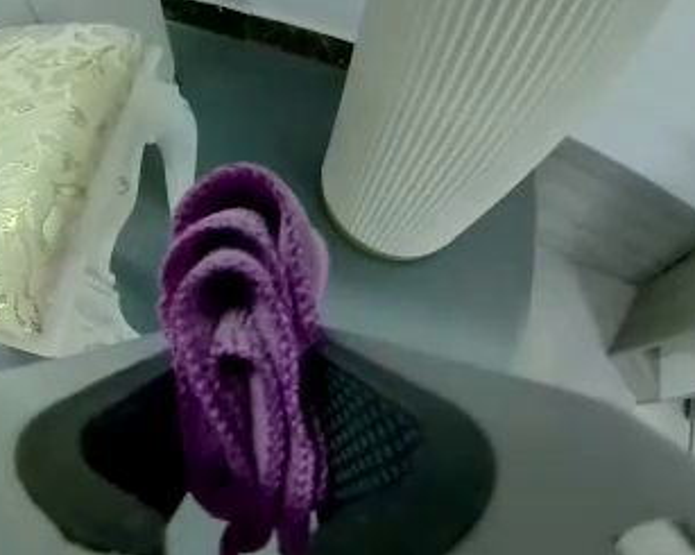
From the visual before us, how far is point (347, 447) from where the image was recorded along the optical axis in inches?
3.83

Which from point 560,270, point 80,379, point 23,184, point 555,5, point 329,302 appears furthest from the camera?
point 560,270

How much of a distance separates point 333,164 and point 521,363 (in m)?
0.506

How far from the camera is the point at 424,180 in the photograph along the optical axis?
1.323 ft

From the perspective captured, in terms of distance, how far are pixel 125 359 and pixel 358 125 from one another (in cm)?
40.5

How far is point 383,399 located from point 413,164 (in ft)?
1.146

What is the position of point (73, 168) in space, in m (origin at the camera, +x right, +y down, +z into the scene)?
(-0.153, -0.052, 0.146)

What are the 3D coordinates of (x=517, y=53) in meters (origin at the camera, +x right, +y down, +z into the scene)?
(0.141, -0.157, 0.222)

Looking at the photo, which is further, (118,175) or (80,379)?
(118,175)

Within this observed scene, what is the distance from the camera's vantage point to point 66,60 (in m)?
0.149

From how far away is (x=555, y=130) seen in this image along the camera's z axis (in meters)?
0.302

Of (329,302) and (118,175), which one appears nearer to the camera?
(118,175)

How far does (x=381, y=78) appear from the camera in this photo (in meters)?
0.328

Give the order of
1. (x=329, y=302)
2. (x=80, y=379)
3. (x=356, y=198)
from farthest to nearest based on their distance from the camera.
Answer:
(x=329, y=302) > (x=356, y=198) > (x=80, y=379)

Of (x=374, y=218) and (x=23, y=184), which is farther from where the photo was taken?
(x=374, y=218)

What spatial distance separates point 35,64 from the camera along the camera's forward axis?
0.461 feet

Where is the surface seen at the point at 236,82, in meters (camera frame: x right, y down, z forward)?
(-0.250, -0.451, 0.680)

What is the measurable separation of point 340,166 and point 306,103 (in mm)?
302

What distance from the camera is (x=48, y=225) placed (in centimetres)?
14.1

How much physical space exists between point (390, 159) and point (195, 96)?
0.538 metres

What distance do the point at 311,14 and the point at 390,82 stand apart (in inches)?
20.09

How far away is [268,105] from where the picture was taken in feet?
2.237

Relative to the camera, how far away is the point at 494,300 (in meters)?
0.673
